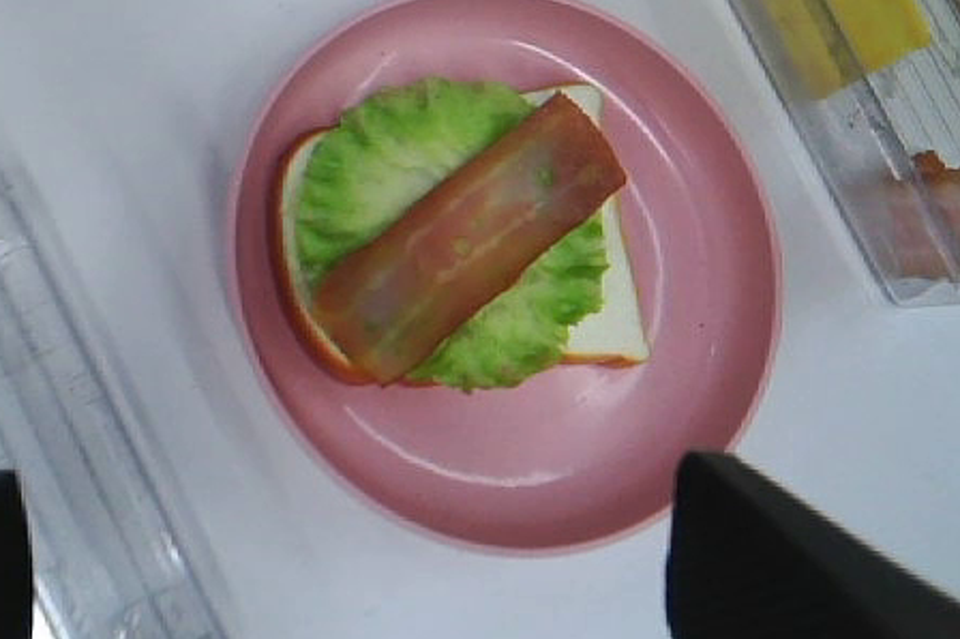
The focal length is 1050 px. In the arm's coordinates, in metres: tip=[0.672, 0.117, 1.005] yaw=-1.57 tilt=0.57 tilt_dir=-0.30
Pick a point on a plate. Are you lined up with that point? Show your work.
Plate: pixel (564, 459)
Going straight down, the gripper lands at: (185, 475)
Error right in the image ≈ 0.140 m
Error up in the image ≈ 0.007 m
Image right, in the arm's axes = (cos(yaw), sin(yaw)) = (cos(-1.57), sin(-1.57)) = (0.001, -1.000)
Image up, in the arm's axes = (-sin(yaw), cos(yaw)) = (1.000, 0.001)
Move = error right * image right + error up * image up = 0.140 * (0.001, -1.000) + 0.007 * (1.000, 0.001) = (0.007, -0.140) m
New position = tip + move = (0.672, 0.117) + (0.007, -0.140) = (0.679, -0.023) m
Distance to move = sqrt(0.007^2 + (-0.140)^2) = 0.140 m
Lined up (within 0.02 m)? 0.140 >= 0.02, so no
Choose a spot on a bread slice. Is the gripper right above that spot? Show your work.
Bread slice: pixel (611, 337)
Going straight down, the gripper lands at: (185, 475)
Error right in the image ≈ 0.152 m
Error up in the image ≈ 0.052 m
Image right, in the arm's axes = (cos(yaw), sin(yaw)) = (cos(-1.57), sin(-1.57)) = (0.001, -1.000)
Image up, in the arm's axes = (-sin(yaw), cos(yaw)) = (1.000, 0.001)
Move = error right * image right + error up * image up = 0.152 * (0.001, -1.000) + 0.052 * (1.000, 0.001) = (0.052, -0.152) m
New position = tip + move = (0.672, 0.117) + (0.052, -0.152) = (0.724, -0.035) m
Distance to move = sqrt(0.052^2 + (-0.152)^2) = 0.161 m
Lined up (within 0.02 m)? 0.161 >= 0.02, so no
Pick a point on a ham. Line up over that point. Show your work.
Ham: pixel (468, 239)
Going straight down, the gripper lands at: (185, 475)
Error right in the image ≈ 0.093 m
Error up in the image ≈ 0.084 m
Image right, in the arm's axes = (cos(yaw), sin(yaw)) = (cos(-1.57), sin(-1.57)) = (0.001, -1.000)
Image up, in the arm's axes = (-sin(yaw), cos(yaw)) = (1.000, 0.001)
Move = error right * image right + error up * image up = 0.093 * (0.001, -1.000) + 0.084 * (1.000, 0.001) = (0.084, -0.093) m
New position = tip + move = (0.672, 0.117) + (0.084, -0.093) = (0.756, 0.024) m
Distance to move = sqrt(0.084^2 + (-0.093)^2) = 0.125 m
Lined up before moving (within 0.02 m)? 0.125 >= 0.02, so no
